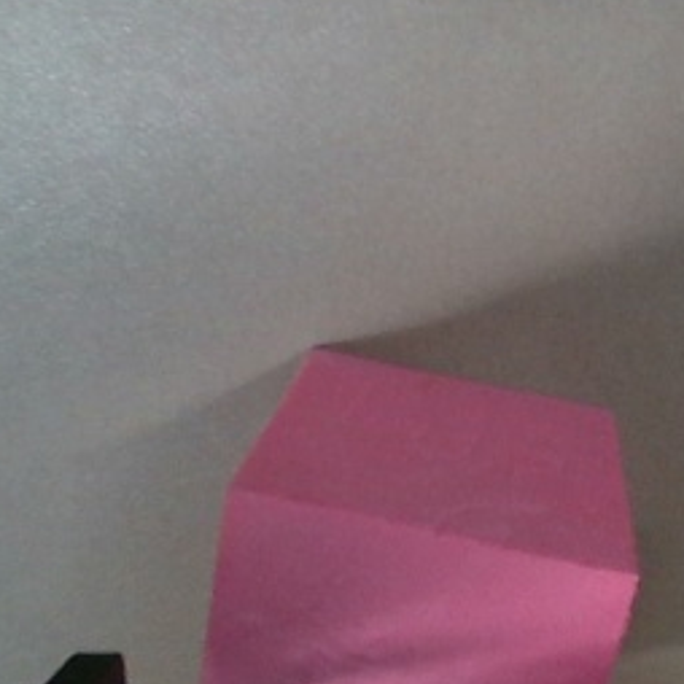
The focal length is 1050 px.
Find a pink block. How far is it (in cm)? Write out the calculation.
Pixel: (424, 593)
Endpoints: (217, 580), (613, 658)
Size in pixels = √((613 − 217)² + (658 − 580)²) = 404 px
Real size ≈ 5.9 cm
Distance = focal length × real size ÷ size in pixels = 1050 × 5.9 ÷ 404 = 15.3 cm
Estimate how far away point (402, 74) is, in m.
0.18
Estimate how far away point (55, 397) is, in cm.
20.6
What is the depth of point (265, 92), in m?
0.19
